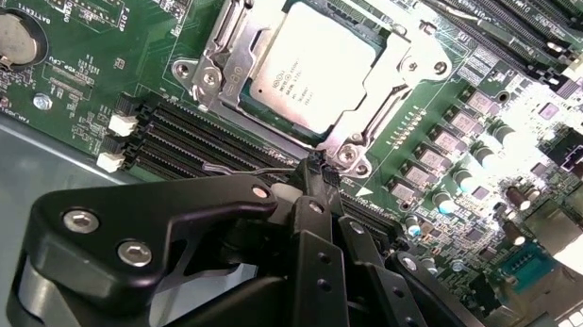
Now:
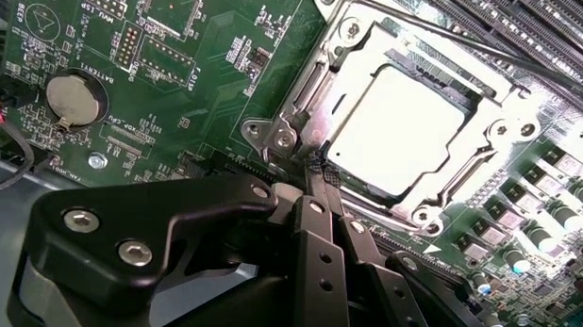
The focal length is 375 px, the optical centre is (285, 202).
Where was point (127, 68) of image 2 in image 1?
[62, 8]
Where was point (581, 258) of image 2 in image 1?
[507, 201]
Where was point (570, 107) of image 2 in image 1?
[478, 46]
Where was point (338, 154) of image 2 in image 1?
[260, 91]
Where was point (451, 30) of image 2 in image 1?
out of view
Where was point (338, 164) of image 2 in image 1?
[263, 103]
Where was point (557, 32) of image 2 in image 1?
out of view
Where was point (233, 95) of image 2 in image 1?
[162, 35]
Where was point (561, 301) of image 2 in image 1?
[493, 245]
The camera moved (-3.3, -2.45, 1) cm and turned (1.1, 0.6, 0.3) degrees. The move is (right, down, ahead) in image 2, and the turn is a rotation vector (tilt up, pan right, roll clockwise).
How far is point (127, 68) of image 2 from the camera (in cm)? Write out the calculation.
Match in image 1: (62, 8)
Lens distortion: small
With the camera's turn undone = (62, 8) rotated by (-1.1, -0.6, -0.3) degrees = (58, 17)
Parallax in x = 58 - 127 = -69 px
Pixels from centre = 58 - 285 = -227 px
Depth = (focal length * move right - pixels from centre * move ahead) / parallax = (375 * (-3.3) - (-227) * 1) / (-69) = (-1237.5 - (-227)) / (-69) = -1010.5 / (-69) = 14.6 cm
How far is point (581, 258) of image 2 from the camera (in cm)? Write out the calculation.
Match in image 1: (507, 201)
Lens distortion: small
With the camera's turn undone = (507, 201) rotated by (-1.1, -0.6, -0.3) degrees = (502, 207)
Parallax in x = 502 - 581 = -79 px
Pixels from centre = 502 - 285 = 217 px
Depth = (focal length * move right - pixels from centre * move ahead) / parallax = (375 * (-3.3) - 217 * 1) / (-79) = (-1237.5 - 217) / (-79) = -1454.5 / (-79) = 18.4 cm
